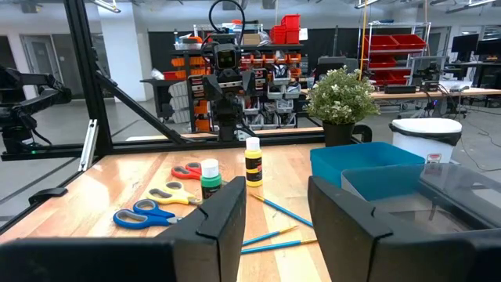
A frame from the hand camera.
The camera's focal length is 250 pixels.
Which side of the frame, right or left, would you cut away to lose the bottle at x=253, y=153 while keeping the yellow plastic-handled scissors? right
With the camera turned upside down around its lens axis, which side of the yellow plastic-handled scissors would the bottle at x=253, y=153 be on, right or left? left
